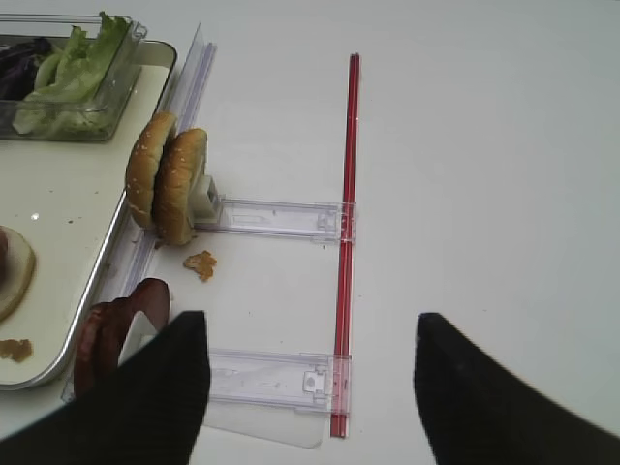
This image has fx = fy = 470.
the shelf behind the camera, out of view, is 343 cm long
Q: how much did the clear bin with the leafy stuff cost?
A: can't tell from a photo
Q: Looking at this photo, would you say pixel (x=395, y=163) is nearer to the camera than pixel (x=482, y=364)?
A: no
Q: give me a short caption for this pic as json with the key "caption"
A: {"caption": "burger-style food pieces and clear plastic holders on a white table"}
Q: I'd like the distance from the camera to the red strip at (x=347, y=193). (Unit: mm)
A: 420 millimetres
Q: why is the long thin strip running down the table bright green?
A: it's not green, it's red
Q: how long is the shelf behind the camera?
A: the shelf behind the camera is 343 cm long.
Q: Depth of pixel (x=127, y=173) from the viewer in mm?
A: 329 millimetres
